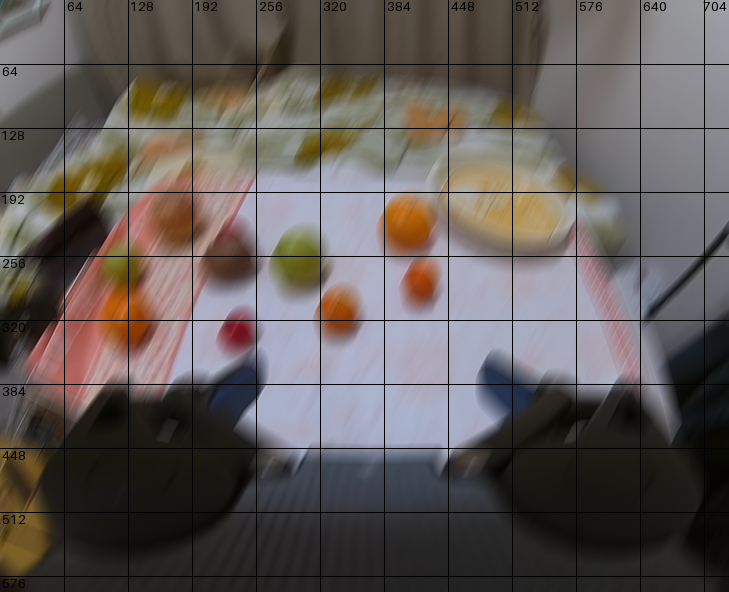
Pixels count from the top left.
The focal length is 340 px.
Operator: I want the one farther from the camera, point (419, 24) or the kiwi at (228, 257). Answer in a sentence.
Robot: Point (419, 24) is farther.
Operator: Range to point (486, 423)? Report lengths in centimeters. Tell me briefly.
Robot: 25.4 cm, roughly.
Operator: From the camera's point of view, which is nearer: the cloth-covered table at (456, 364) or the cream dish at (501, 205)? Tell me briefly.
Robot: Closer: the cloth-covered table
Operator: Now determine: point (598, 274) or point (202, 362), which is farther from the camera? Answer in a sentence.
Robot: That's point (598, 274).
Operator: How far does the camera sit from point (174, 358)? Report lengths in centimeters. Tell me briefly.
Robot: 28.9 cm from the camera.
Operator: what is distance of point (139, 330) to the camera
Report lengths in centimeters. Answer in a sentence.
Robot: Point (139, 330) sits about 28.5 cm away.
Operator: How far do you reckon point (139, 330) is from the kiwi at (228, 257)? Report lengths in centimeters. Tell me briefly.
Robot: Around 12.3 cm, point to point.
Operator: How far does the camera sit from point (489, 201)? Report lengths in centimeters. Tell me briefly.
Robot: 43.4 cm.
